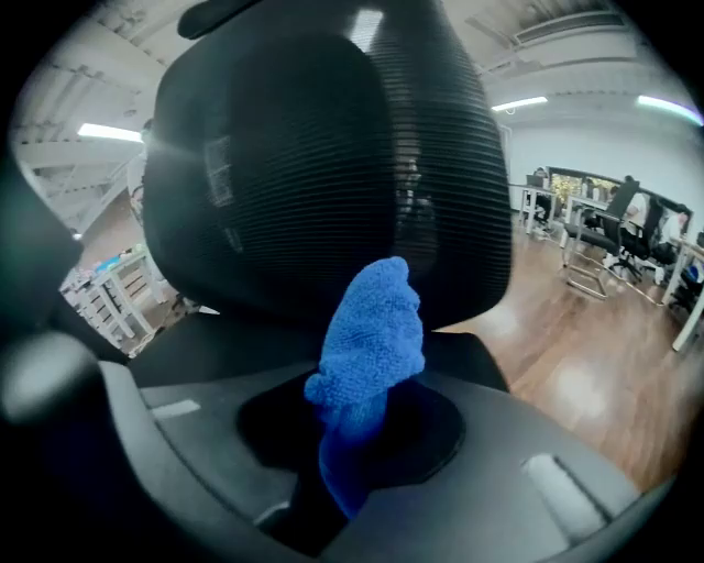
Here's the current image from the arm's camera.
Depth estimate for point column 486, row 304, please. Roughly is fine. approximately 13 centimeters
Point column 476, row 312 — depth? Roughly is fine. approximately 15 centimeters
